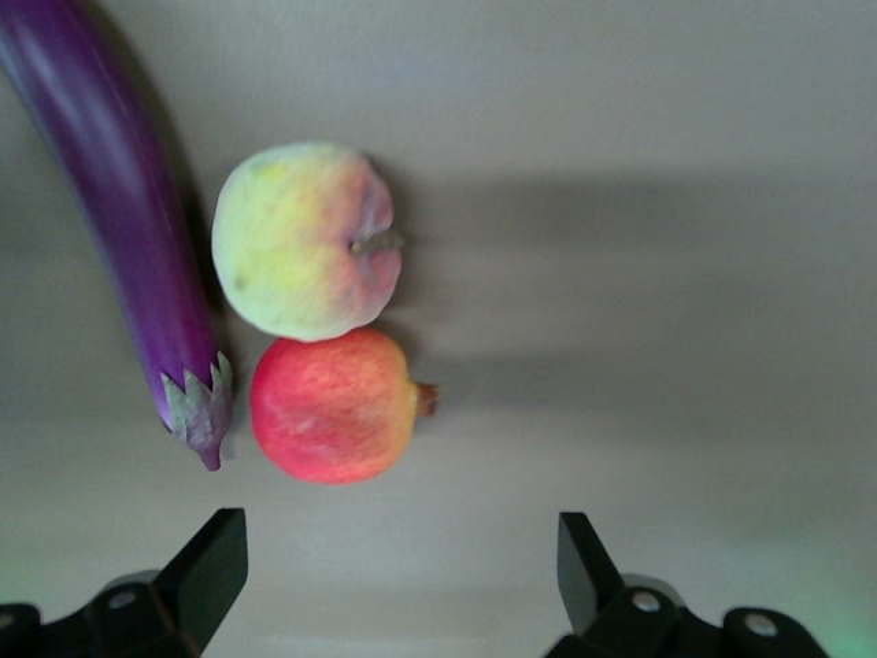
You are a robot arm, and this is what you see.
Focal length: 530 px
Q1. Determine the left-right offset of the red fruit from the fingertips. Answer in m. A rough figure will do.
A1. 0.03 m to the left

Q2. How do I reposition the tool tip sideways and up or down so it's aimed at the peach (m)? A rough figure will do.
A2. 0.04 m to the left; 0.08 m up

Q3. Along the gripper's pointing direction, would the red fruit lie beyond a 0.2 m advance? Yes or no?
A3. no

